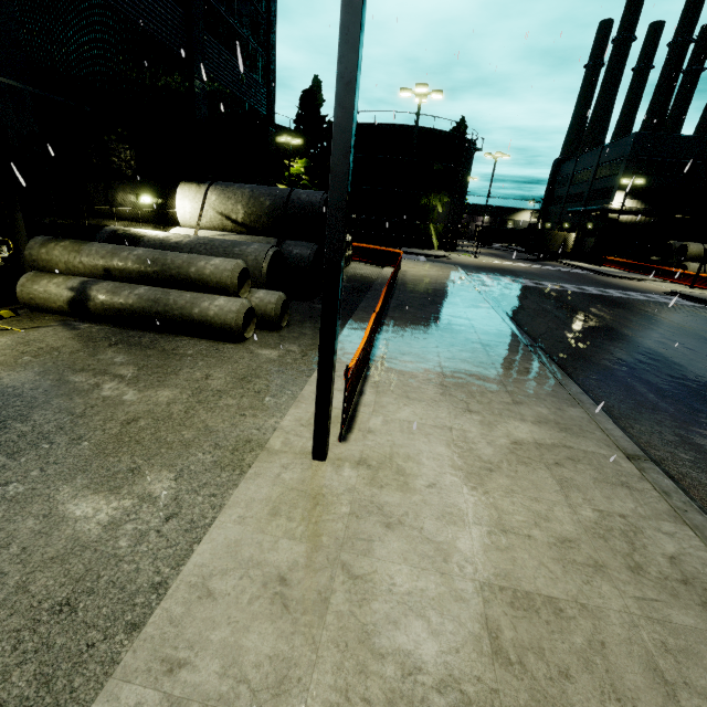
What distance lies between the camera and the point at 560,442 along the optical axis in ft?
17.6

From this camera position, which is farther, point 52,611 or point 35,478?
point 35,478

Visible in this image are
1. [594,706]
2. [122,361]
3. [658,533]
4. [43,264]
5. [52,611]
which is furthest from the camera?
[43,264]

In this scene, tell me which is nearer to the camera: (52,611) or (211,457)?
(52,611)

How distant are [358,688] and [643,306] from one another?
24.2 meters

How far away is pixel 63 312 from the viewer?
864cm

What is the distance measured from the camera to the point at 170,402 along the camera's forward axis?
560cm

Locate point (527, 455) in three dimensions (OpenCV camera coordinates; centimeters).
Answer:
(244, 143, 495)

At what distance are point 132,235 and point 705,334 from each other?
71.5ft

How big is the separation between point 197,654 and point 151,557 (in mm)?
1096

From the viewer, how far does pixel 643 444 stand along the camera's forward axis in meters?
6.03

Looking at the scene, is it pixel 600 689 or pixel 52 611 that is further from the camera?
pixel 52 611

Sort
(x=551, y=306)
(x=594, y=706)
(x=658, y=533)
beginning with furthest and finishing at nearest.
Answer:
1. (x=551, y=306)
2. (x=658, y=533)
3. (x=594, y=706)

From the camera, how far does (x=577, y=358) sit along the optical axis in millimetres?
10023

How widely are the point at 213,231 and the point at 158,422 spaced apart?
33.6ft

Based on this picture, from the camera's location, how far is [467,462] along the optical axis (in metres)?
4.68

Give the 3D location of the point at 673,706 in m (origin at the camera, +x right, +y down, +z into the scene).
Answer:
(2.17, 2.40, 2.40)

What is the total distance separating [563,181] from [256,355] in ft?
232

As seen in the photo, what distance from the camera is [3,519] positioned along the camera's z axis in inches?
134

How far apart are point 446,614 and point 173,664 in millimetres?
1996

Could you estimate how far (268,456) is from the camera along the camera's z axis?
14.4 feet

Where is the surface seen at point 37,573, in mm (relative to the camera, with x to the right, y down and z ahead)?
(-2644, 1841, 2953)

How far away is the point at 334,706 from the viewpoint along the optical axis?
2.23 metres
